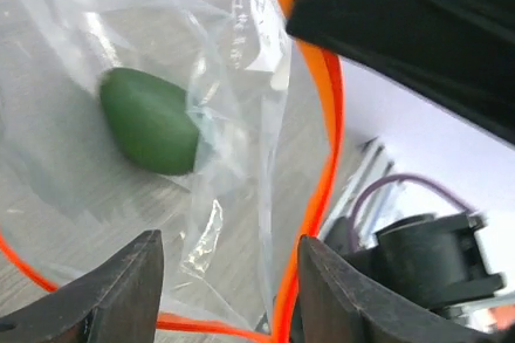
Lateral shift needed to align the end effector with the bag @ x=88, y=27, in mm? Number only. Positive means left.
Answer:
+112
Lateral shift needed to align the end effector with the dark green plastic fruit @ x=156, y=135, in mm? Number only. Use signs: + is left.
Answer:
+52
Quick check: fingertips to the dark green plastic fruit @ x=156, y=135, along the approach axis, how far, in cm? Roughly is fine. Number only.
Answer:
15
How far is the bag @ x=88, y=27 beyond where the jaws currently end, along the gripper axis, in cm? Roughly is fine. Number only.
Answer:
24
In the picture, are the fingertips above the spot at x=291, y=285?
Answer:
yes
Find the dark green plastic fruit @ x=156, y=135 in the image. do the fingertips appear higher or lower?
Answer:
lower
